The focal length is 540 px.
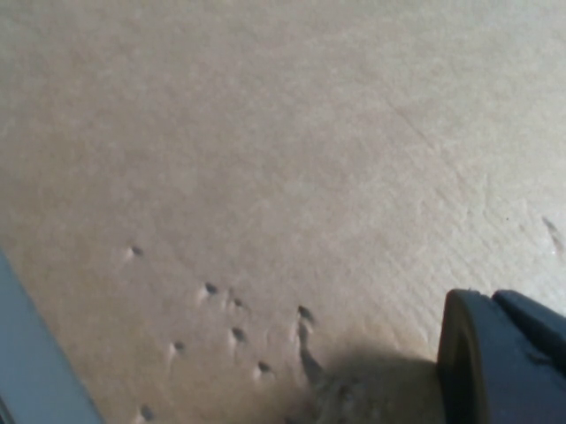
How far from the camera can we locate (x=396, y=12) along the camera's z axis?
22.7 cm

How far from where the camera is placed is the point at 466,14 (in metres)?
0.243

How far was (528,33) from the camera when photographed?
0.820 ft

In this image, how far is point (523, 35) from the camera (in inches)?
9.75
